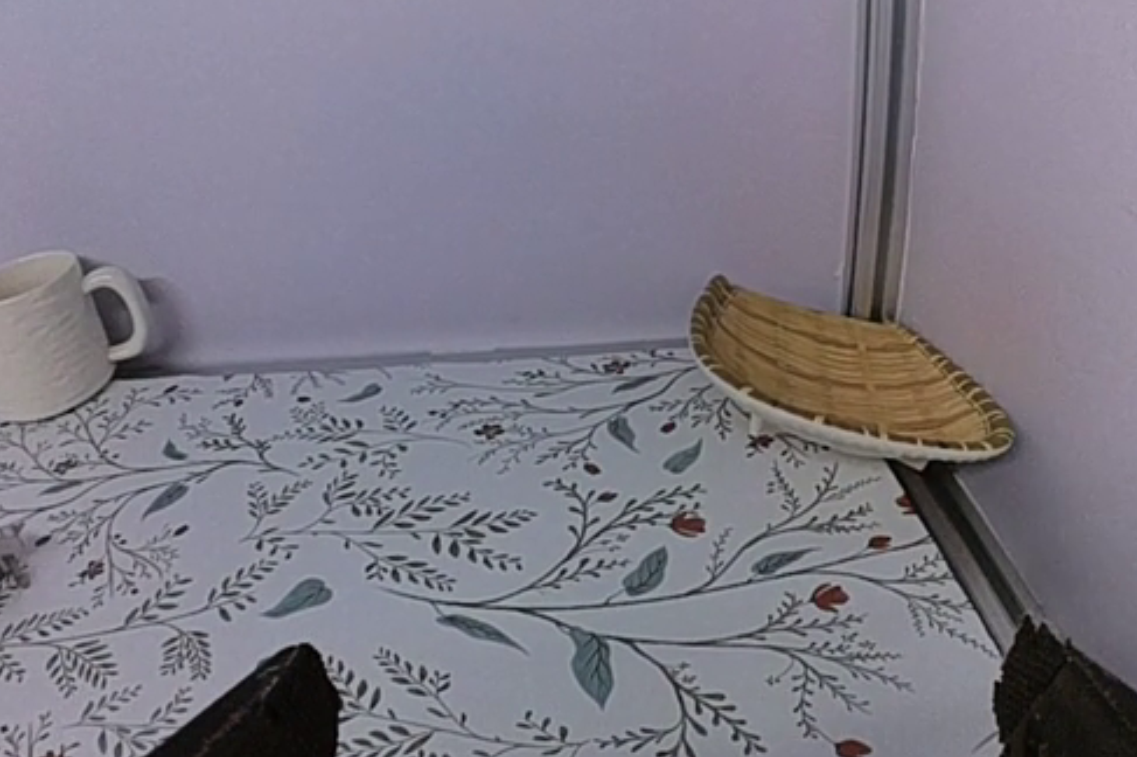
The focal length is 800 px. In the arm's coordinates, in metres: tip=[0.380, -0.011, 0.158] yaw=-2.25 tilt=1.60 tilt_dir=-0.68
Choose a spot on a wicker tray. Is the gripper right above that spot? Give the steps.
Wicker tray: at (841, 370)
Going straight down, the gripper lands: below the picture
Offset right in the picture: about 0.106 m
Offset up in the picture: about 0.337 m
Picture right, in the arm's axes = (cos(yaw), sin(yaw)) = (cos(-2.25), sin(-2.25)) = (-0.628, -0.778)
Picture up, in the arm's axes = (-sin(yaw), cos(yaw)) = (0.778, -0.628)
Move = offset right * picture right + offset up * picture up = 0.106 * (-0.628, -0.778) + 0.337 * (0.778, -0.628) = (0.196, -0.294) m
New position = tip + move = (0.380, -0.011) + (0.196, -0.294) = (0.576, -0.305) m
Length of the move = sqrt(0.196^2 + (-0.294)^2) = 0.353 m
Lined up (within 0.02 m)? 0.353 >= 0.02, so no
